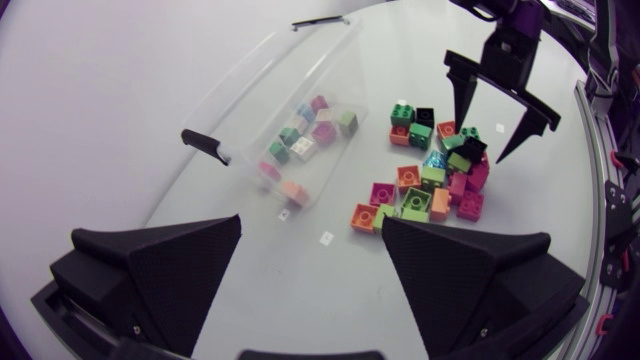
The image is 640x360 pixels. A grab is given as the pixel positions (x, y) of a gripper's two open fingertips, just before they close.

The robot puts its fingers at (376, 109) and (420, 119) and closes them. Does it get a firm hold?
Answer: No

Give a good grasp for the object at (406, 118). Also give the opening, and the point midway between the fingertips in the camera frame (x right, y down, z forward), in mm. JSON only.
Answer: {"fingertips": [[389, 121], [437, 132]], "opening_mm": 84, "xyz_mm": [165, -58, 336]}

